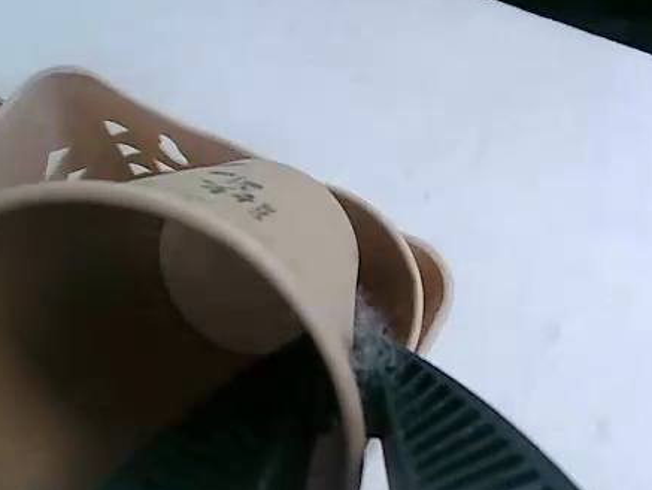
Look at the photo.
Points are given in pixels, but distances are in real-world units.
Input: How far is the point at (609,269) away from the point at (3,41)? A rough figure will do. Answer in a sentence.
Output: The 3D distance between the point at (609,269) and the point at (3,41) comes to 382mm.
Input: Depth estimate for the point at (648,220), please. A rough figure will do. Answer in a sentence.
Output: From where the picture was taken, the point at (648,220) is about 374mm away.
Input: Depth estimate for the point at (123,33), please. A rough figure will do. Answer in a sentence.
Output: The depth of the point at (123,33) is 422mm.
Input: Tell me the distance from the viewpoint to the point at (3,41). A rough figure will do. Answer in a sentence.
Output: The estimated depth of the point at (3,41) from the camera is 422mm.
Input: What is the depth value of the point at (564,414)? A rough figure will do. Answer in a sentence.
Output: The camera is separated from the point at (564,414) by 340mm.
